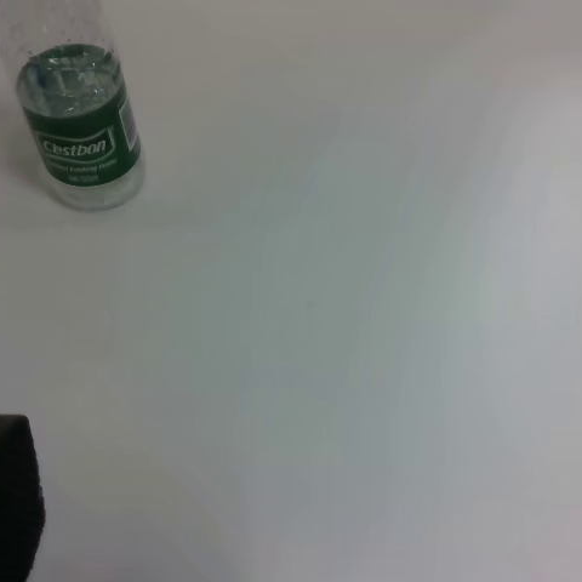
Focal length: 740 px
Q: In the image from the wrist camera, what shift lines the gripper up on the bottle?
A: Just 4.8 inches left and 1.7 inches up.
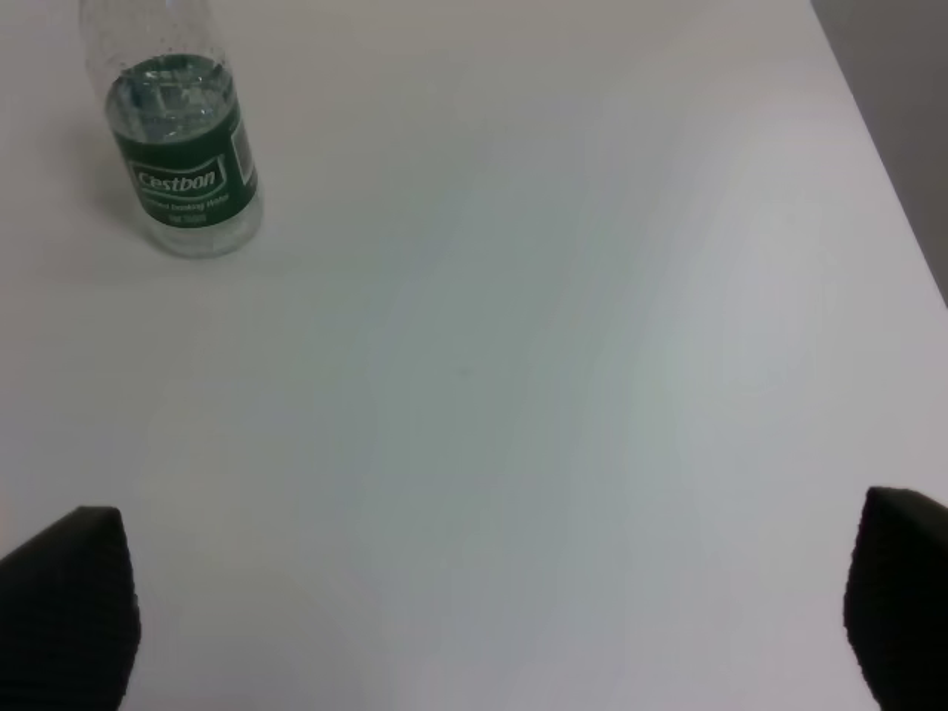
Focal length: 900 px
Q: In the image from the wrist camera, what shift lines the gripper up on the bottle?
A: Just 4.8 inches left and 1.6 inches up.
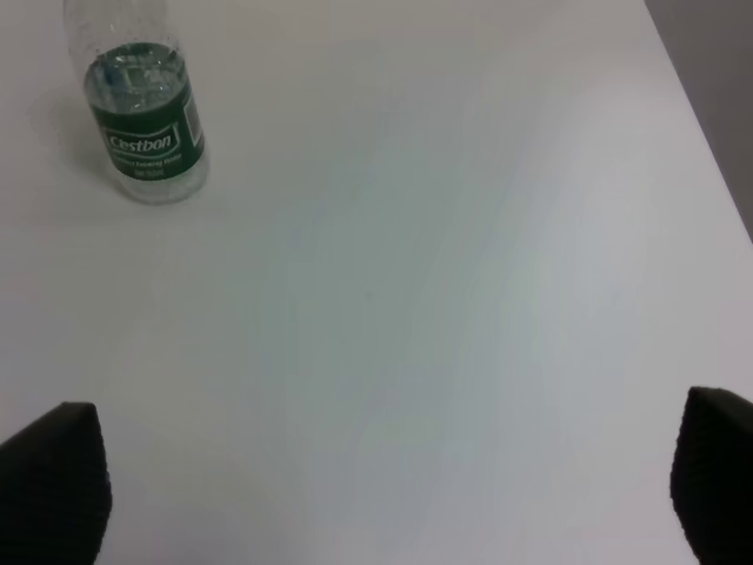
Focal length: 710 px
Q: In the image from the wrist camera, what shift lines the gripper up on the bottle?
A: Just 4.7 inches left and 1.4 inches up.
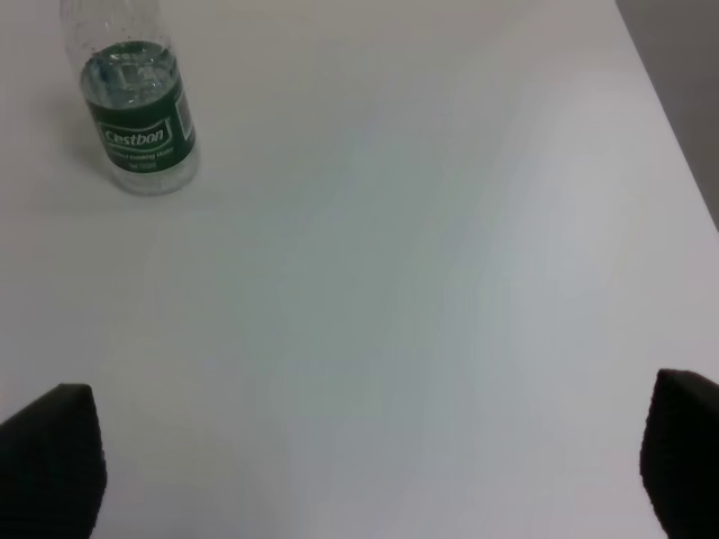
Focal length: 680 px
Q: In the image from the wrist camera, what shift lines the gripper up on the bottle?
A: Just 4.7 inches left and 1.4 inches up.
